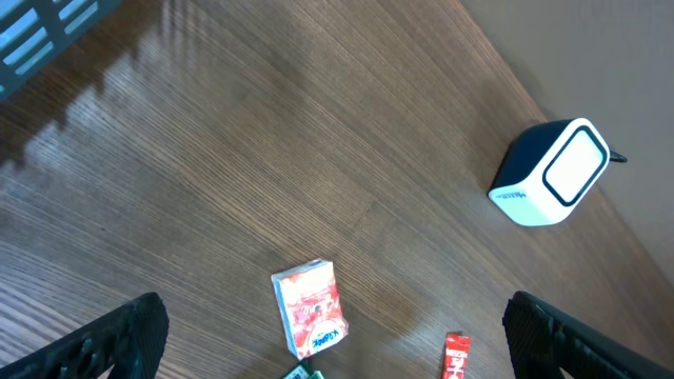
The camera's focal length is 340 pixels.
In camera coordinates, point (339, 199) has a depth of 344 mm.
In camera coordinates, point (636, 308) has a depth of 606 mm.
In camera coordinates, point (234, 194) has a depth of 297 mm.
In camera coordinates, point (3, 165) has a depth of 229 mm.
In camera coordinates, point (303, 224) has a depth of 326 mm.
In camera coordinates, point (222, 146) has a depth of 294 mm.
